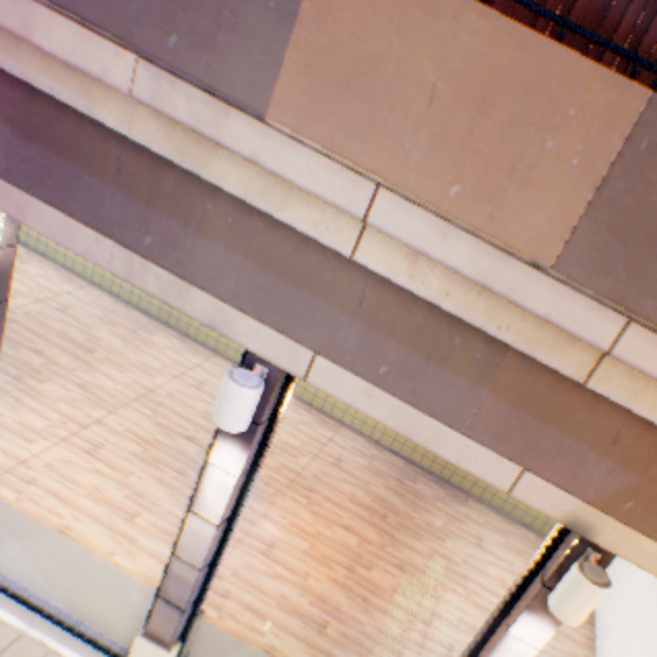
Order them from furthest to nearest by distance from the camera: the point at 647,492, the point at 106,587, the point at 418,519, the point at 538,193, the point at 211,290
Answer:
1. the point at 418,519
2. the point at 106,587
3. the point at 211,290
4. the point at 647,492
5. the point at 538,193

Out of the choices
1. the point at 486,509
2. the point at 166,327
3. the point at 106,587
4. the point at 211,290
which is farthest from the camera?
the point at 166,327

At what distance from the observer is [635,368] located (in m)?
3.99

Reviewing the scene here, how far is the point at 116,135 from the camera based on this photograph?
513 centimetres

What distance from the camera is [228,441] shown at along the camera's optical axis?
18.0 feet

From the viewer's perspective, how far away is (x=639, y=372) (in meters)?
3.99

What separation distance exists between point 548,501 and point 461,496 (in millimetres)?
8459

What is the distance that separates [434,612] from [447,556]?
148 centimetres

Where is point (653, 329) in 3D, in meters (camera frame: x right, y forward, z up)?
(1.98, 3.92, -0.02)

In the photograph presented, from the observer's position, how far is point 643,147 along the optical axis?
374cm

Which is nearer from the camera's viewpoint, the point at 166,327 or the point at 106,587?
the point at 106,587

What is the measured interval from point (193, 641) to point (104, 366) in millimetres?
6229

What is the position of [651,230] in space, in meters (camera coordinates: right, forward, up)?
(1.87, 3.80, 0.54)

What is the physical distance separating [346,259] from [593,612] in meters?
9.47

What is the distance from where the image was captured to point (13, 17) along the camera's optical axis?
4.96m

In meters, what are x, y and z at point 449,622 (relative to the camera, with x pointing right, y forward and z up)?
(1.84, 9.31, -4.47)

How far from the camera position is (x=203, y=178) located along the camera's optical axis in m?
4.83

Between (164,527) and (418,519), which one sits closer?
(164,527)

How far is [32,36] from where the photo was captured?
4936 mm

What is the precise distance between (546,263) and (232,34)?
236 centimetres

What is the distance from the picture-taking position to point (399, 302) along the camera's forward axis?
4.66 meters

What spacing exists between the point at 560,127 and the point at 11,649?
7.01 meters

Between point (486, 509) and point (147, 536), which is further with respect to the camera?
point (486, 509)
